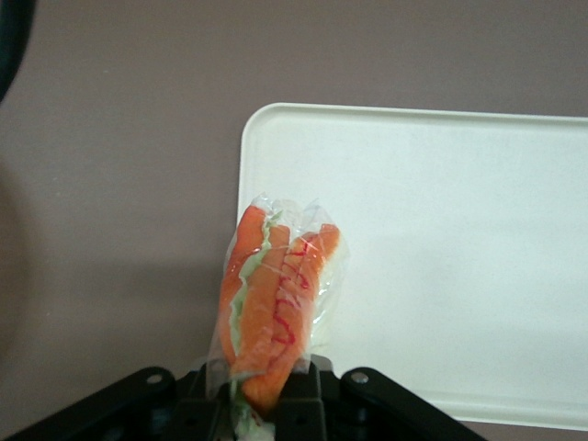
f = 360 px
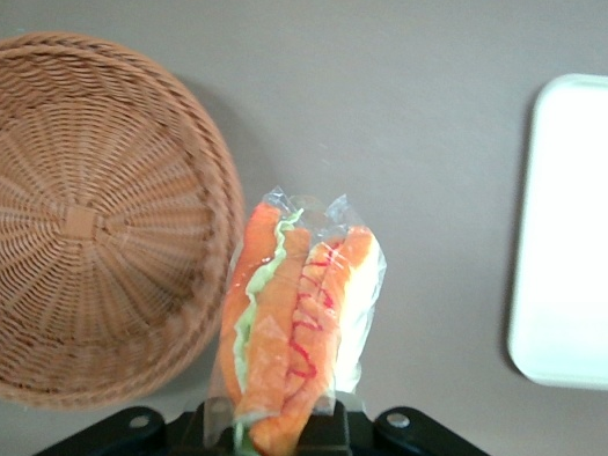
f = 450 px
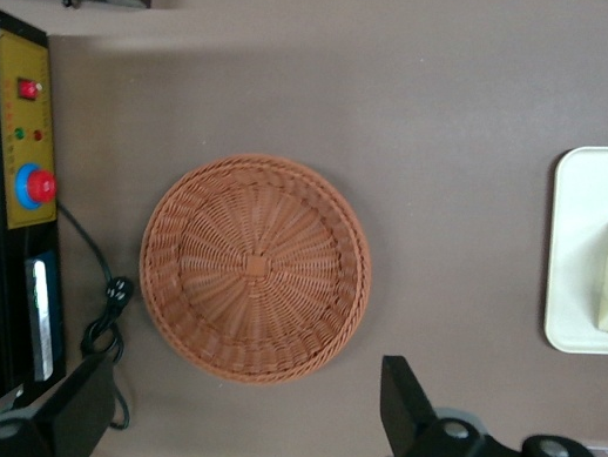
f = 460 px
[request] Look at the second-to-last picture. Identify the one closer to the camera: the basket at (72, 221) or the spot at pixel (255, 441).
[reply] spot at pixel (255, 441)
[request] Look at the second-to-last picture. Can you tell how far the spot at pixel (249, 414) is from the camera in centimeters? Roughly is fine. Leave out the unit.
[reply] 11
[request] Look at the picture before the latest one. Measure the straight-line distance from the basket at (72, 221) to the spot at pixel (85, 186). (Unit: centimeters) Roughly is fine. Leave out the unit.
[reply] 3
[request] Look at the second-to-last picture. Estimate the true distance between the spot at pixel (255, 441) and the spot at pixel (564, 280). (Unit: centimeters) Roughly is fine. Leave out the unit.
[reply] 37
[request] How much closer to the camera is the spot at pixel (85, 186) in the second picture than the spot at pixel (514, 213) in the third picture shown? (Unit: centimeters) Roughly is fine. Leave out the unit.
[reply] 21
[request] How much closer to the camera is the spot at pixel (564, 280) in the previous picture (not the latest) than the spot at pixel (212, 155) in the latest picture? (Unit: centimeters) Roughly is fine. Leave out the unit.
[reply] 22
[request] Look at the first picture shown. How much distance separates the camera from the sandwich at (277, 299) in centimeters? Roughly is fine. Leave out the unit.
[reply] 12
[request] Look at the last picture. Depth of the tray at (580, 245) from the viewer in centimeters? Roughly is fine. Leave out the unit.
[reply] 59
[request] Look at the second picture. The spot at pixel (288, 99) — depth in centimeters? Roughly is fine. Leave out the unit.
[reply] 39
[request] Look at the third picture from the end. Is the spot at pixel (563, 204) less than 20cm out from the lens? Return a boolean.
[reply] false
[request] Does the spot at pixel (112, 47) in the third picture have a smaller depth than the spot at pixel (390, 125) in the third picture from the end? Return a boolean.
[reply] false
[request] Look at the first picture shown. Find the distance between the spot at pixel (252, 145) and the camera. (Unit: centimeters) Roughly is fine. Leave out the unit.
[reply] 32
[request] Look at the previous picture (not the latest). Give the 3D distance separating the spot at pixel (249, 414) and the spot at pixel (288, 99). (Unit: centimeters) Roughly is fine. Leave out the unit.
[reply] 32
